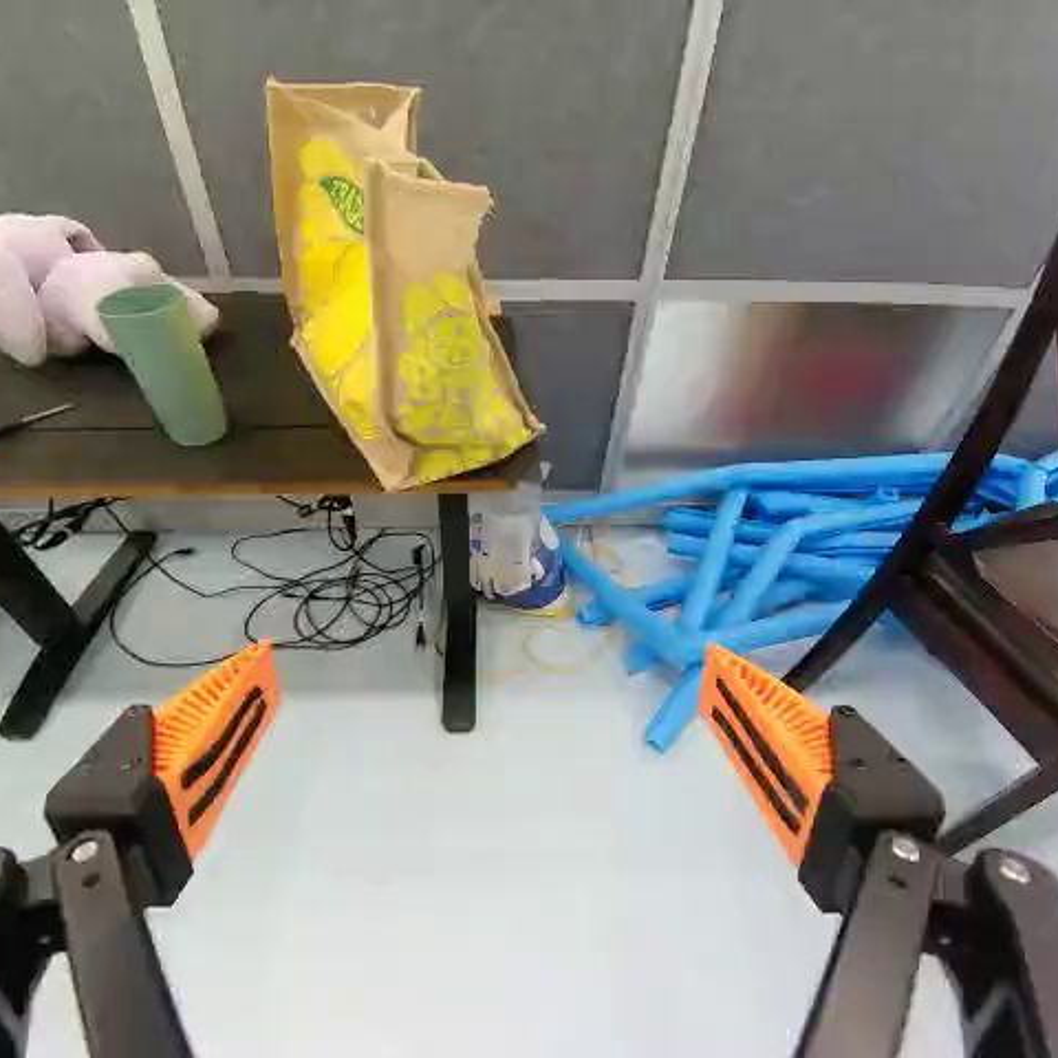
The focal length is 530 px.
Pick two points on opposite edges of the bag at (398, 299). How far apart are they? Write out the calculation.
Actual size ≈ 45.0 cm
Edge pixels: (350, 84), (439, 482)
Size in the image = √((439 - 350)² + (482 - 84)²) = 408 px
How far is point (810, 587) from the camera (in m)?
1.243
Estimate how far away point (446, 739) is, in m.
1.059
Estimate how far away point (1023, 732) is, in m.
0.675
